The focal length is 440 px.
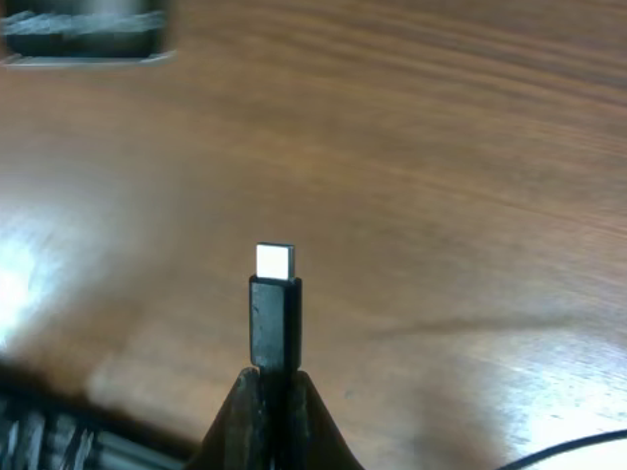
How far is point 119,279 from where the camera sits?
346 millimetres

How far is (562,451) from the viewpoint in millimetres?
310

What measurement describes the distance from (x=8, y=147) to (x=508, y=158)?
0.392m

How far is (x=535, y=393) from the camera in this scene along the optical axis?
30.8 centimetres

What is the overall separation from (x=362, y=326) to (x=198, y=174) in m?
0.167

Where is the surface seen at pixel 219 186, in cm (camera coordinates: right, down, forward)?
(-7.2, -3.7, 32.6)

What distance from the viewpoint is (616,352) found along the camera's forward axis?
298 mm

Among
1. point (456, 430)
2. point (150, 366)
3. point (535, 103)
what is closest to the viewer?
point (535, 103)

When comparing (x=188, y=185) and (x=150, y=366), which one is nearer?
(x=188, y=185)

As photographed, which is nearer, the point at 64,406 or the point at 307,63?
the point at 307,63

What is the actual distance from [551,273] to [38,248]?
39.7 centimetres

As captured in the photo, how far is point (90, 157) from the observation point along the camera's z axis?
33.9cm

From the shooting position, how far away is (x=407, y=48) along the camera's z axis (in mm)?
296

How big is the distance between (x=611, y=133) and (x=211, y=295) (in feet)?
0.962

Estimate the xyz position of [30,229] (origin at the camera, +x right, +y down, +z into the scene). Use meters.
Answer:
(-0.244, -0.005, 0.354)

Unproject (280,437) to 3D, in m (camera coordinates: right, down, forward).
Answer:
(-0.007, 0.040, 0.085)

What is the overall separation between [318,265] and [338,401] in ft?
0.341

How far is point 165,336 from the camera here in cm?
34.6

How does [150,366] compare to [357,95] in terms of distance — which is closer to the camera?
[357,95]

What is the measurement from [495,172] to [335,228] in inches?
4.42

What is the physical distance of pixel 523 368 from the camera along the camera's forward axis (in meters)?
0.307

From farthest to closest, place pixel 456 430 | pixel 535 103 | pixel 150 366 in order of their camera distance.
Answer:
pixel 150 366, pixel 456 430, pixel 535 103

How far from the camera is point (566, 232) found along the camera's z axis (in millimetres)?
294
